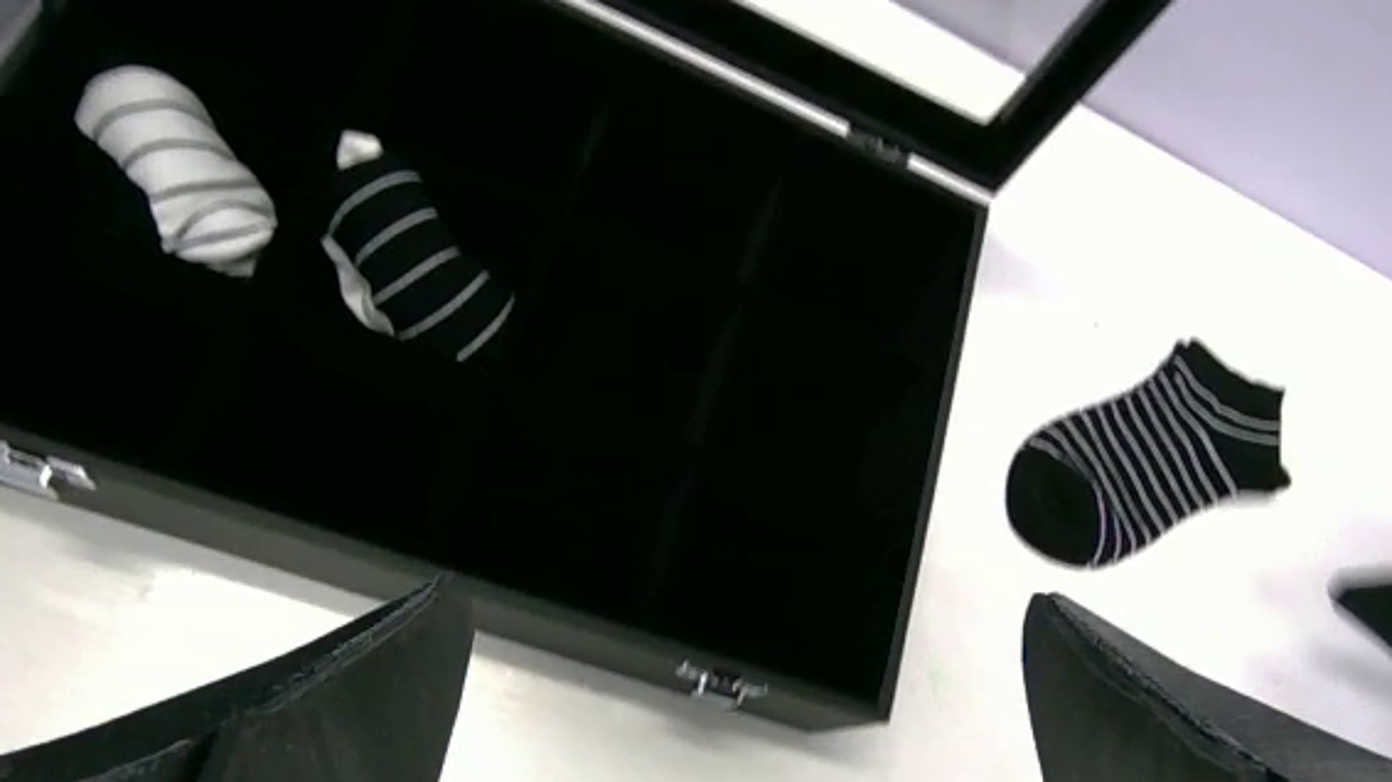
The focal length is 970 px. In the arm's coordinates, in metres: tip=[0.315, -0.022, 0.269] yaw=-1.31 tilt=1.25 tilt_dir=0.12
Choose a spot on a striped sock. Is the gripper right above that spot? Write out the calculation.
Striped sock: at (407, 281)
Going straight down, the gripper lands at: (525, 742)
Offset right in the image ≈ -0.066 m
Offset up in the image ≈ 0.161 m
Image right, in the arm's axes = (cos(yaw), sin(yaw)) = (cos(-1.31), sin(-1.31)) = (0.258, -0.966)
Image up, in the arm's axes = (-sin(yaw), cos(yaw)) = (0.966, 0.258)
Move = offset right × image right + offset up × image up = -0.066 × (0.258, -0.966) + 0.161 × (0.966, 0.258) = (0.138, 0.105) m
New position = tip + move = (0.315, -0.022) + (0.138, 0.105) = (0.453, 0.083) m
Distance to move = √(0.138² + 0.105²) = 0.173 m
Lined up (within 0.02 m)? 0.173 ≥ 0.02, so no
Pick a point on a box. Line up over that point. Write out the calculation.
Box: at (675, 483)
Going straight down, the gripper lands at: (525, 742)
Offset right in the image ≈ 0.049 m
Offset up in the image ≈ 0.108 m
Image right, in the arm's axes = (cos(yaw), sin(yaw)) = (cos(-1.31), sin(-1.31)) = (0.258, -0.966)
Image up, in the arm's axes = (-sin(yaw), cos(yaw)) = (0.966, 0.258)
Move = offset right × image right + offset up × image up = 0.049 × (0.258, -0.966) + 0.108 × (0.966, 0.258) = (0.117, -0.019) m
New position = tip + move = (0.315, -0.022) + (0.117, -0.019) = (0.432, -0.041) m
Distance to move = √(0.117² + (-0.019)²) = 0.119 m
Lined up to begin with (within 0.02 m)? 0.119 ≥ 0.02, so no
